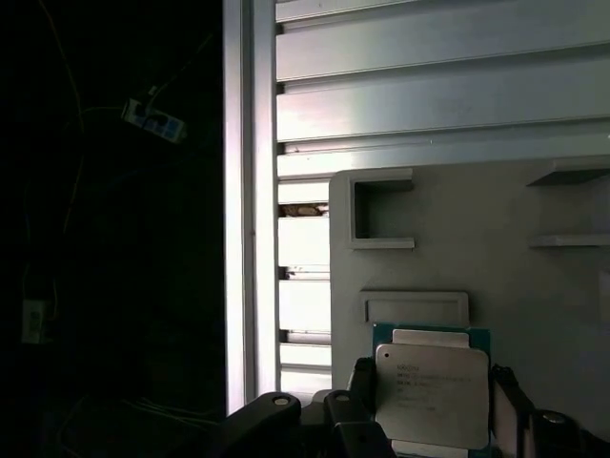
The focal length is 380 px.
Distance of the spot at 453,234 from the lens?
20.6 centimeters.
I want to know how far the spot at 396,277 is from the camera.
21.3 centimeters.
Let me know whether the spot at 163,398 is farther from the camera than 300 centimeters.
No.
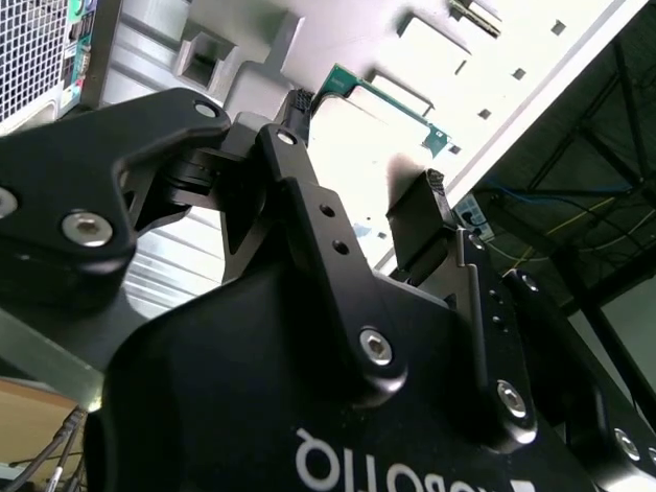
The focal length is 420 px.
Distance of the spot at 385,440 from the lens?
6.6 centimeters.
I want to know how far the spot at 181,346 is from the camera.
6.1 centimeters.
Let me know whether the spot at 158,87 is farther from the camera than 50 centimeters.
No.
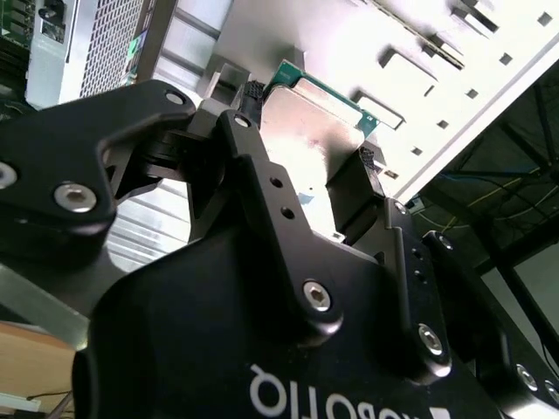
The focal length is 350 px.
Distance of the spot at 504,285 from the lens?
146.5 centimeters.
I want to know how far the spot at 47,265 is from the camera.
6.2 centimeters.
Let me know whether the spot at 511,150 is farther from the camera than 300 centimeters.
No.
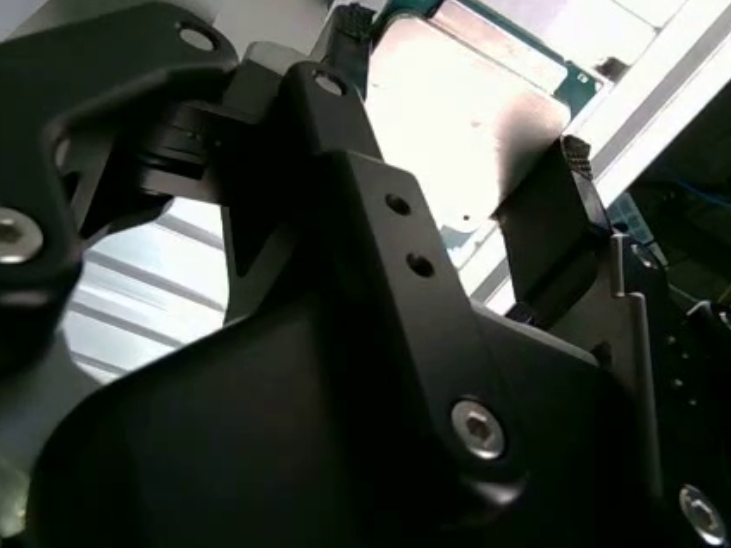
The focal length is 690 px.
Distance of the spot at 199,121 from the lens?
10.8 centimeters.
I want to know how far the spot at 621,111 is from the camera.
26.8 centimeters.
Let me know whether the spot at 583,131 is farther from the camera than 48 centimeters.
No.
